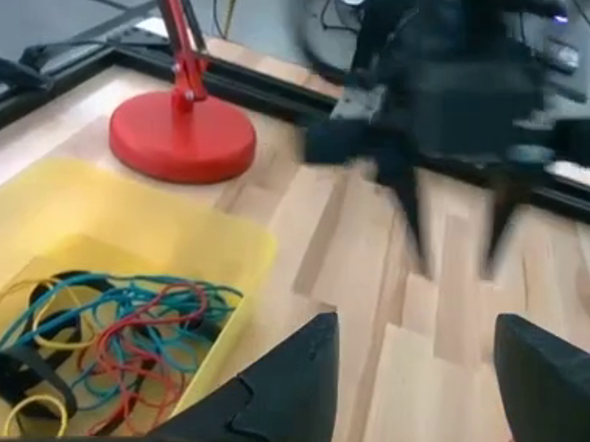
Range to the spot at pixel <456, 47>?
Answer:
Somewhere near 25.9 centimeters.
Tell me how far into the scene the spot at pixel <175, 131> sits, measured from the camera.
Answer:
Maybe 54.5 centimeters.
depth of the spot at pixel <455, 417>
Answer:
It's about 36.0 centimeters away.
